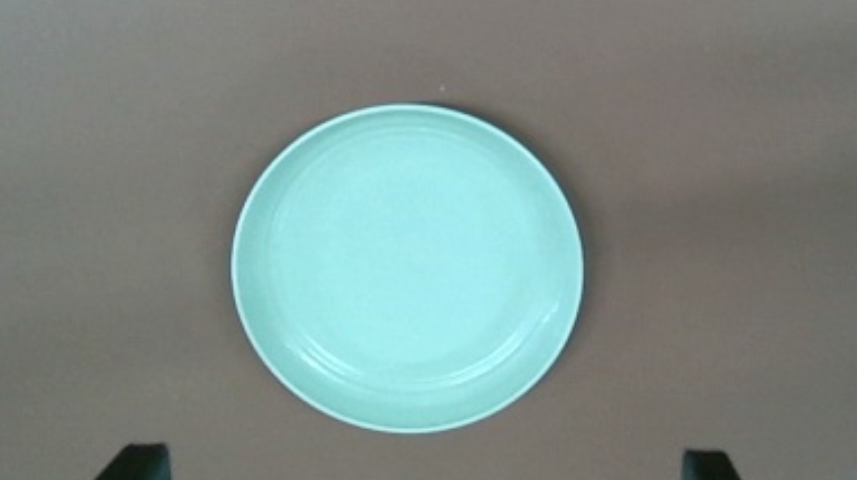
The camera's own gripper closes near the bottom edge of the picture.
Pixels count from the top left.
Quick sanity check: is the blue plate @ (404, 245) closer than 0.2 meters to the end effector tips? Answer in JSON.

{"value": false}

